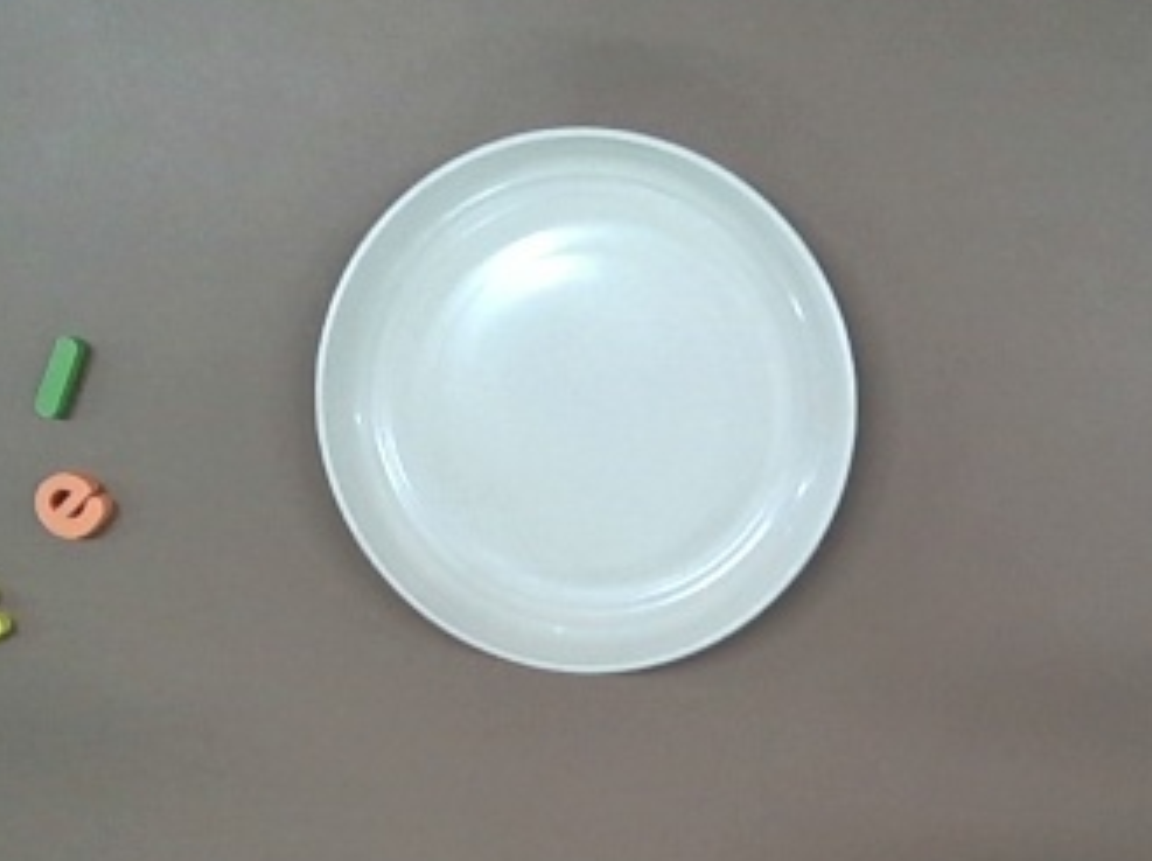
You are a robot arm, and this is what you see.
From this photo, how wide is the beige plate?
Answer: Maybe 7.8 inches.
